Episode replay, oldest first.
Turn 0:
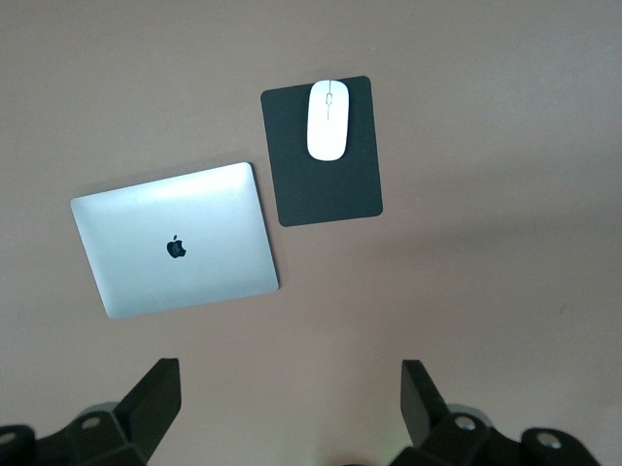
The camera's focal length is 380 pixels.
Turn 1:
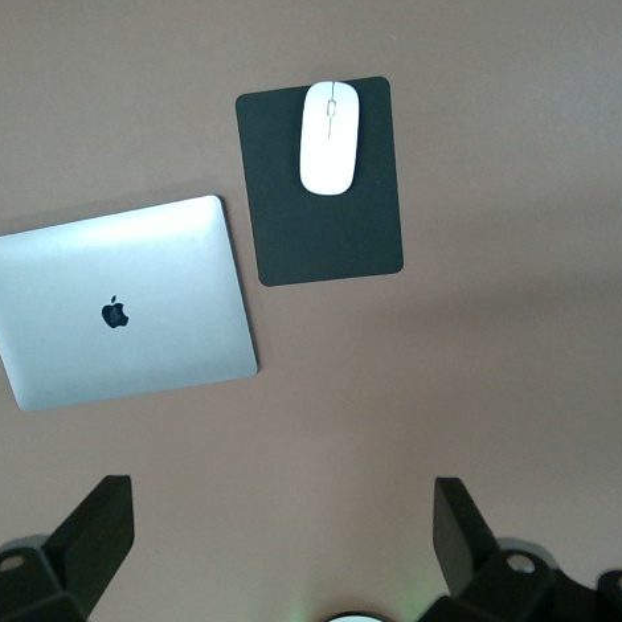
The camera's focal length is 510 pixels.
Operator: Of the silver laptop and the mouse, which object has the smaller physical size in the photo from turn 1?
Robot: the mouse
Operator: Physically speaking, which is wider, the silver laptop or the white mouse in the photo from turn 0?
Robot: the silver laptop
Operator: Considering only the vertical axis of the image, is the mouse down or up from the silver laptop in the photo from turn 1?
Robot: up
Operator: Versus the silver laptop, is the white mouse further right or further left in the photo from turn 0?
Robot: right
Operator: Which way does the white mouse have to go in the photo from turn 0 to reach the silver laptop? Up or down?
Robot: down
